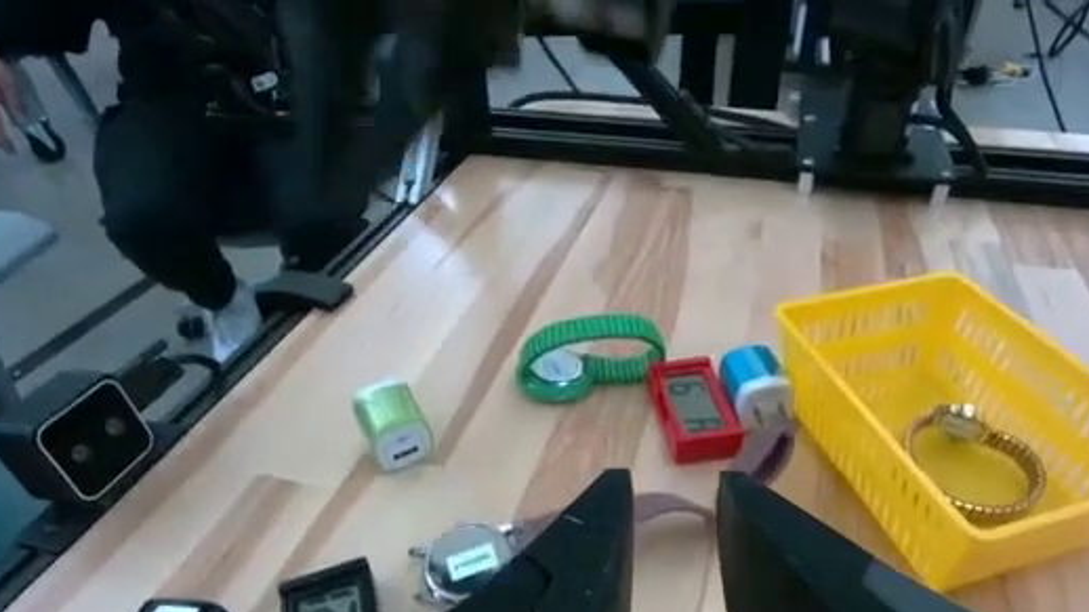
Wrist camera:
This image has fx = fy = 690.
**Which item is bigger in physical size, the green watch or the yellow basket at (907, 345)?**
the yellow basket

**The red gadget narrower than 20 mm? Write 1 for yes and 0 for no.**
0

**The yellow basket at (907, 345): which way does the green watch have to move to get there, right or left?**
right

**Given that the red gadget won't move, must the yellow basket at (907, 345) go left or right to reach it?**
left

